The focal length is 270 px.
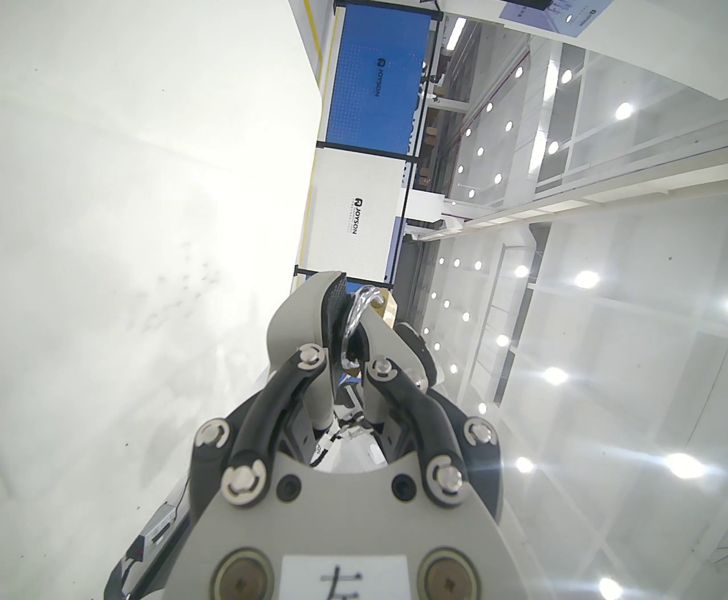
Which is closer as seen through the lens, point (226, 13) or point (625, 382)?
point (226, 13)

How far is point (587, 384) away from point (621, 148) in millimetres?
4619

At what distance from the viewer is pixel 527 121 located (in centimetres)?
597.3

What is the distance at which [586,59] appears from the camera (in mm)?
4531

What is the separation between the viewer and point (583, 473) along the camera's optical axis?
543.2 centimetres

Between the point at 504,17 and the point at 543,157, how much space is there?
446.0 cm

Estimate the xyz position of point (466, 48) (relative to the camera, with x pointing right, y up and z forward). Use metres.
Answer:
(3.383, 7.620, 7.679)

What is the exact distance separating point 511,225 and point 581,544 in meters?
7.620

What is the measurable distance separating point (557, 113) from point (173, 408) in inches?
318.87

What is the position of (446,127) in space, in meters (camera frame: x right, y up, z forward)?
(2.995, 5.666, 8.647)

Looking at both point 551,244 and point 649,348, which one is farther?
point 551,244

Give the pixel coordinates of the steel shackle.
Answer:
[356,317]

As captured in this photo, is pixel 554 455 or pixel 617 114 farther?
pixel 554 455

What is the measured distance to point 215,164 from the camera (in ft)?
0.823

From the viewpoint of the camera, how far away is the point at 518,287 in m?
7.160

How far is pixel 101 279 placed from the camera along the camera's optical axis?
0.531ft

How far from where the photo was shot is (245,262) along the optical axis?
0.369 meters

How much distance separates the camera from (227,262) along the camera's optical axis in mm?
318
